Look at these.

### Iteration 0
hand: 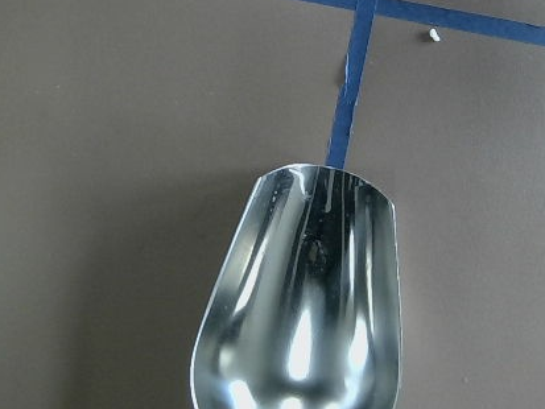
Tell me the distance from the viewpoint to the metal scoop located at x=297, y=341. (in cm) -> about 30.3 centimeters
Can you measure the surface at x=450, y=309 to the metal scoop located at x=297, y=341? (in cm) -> about 8.4 centimeters

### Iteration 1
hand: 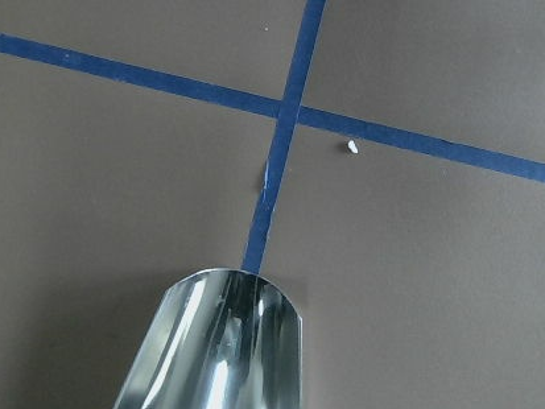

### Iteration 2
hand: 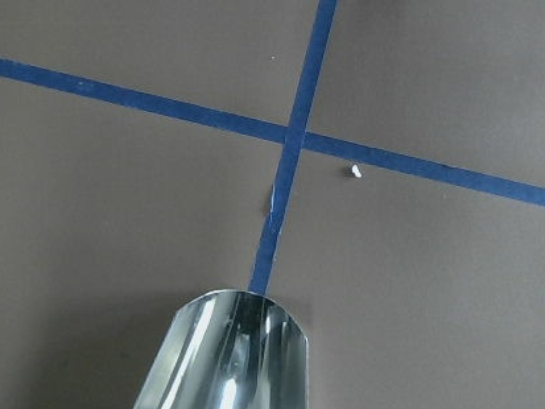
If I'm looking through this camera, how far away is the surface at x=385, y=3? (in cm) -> about 34.0 centimeters

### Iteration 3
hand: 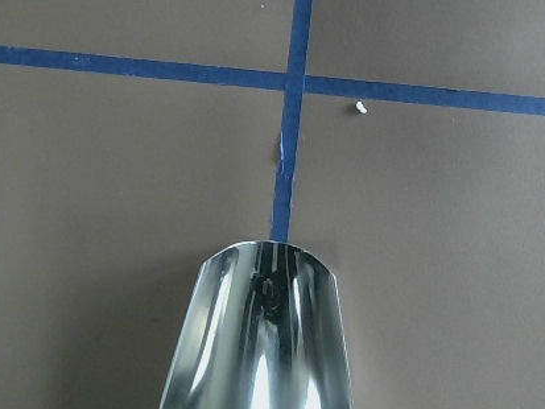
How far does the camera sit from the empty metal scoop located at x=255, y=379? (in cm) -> about 31.7 centimeters
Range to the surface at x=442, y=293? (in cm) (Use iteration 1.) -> about 32.9 centimeters
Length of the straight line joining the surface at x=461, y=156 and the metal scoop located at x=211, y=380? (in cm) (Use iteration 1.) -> about 17.6 centimeters
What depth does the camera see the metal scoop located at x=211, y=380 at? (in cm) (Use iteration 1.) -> about 31.2 centimeters
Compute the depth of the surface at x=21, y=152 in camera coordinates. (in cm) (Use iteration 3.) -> about 34.6 centimeters
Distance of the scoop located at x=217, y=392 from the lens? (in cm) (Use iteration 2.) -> about 32.2 centimeters
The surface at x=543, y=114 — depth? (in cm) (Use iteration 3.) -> about 33.1 centimeters
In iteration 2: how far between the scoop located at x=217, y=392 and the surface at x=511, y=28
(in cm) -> about 25.8 centimeters
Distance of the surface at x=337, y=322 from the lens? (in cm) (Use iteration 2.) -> about 34.1 centimeters
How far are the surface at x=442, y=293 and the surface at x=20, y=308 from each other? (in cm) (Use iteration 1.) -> about 22.5 centimeters
